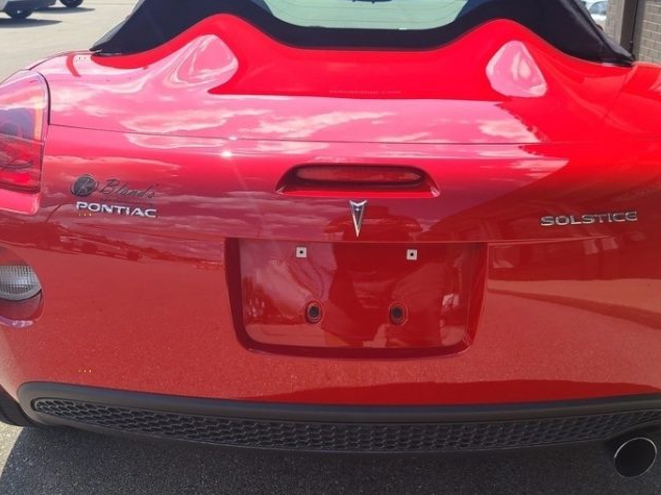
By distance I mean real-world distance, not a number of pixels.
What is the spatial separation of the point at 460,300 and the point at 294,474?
95 cm

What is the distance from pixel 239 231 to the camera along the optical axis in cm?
173

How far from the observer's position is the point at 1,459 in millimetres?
2530

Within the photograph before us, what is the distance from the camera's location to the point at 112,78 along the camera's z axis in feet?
7.03

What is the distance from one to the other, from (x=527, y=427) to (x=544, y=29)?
1453 millimetres

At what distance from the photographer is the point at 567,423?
189 centimetres

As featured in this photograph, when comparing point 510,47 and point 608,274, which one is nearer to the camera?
point 608,274

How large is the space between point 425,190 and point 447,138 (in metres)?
0.15

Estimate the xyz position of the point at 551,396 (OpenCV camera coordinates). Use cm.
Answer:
(50, 34, 183)

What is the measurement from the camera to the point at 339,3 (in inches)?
128

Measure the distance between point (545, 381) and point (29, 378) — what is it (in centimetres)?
121

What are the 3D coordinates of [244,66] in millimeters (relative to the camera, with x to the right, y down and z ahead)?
(-233, -493, 2200)

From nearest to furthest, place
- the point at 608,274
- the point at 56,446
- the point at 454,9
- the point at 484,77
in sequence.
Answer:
the point at 608,274
the point at 484,77
the point at 56,446
the point at 454,9

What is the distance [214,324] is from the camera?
5.92 feet

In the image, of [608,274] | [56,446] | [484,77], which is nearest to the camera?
[608,274]

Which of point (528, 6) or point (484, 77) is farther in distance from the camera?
point (528, 6)

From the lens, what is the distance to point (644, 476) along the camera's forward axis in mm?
2410

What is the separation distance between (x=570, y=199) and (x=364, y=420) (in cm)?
67

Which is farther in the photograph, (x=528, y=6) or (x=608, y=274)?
(x=528, y=6)

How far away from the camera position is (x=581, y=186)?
1.72 metres

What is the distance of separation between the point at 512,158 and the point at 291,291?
22.0 inches

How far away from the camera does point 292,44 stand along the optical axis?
2537 mm

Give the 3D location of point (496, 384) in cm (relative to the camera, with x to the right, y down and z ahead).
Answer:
(37, 31, 180)
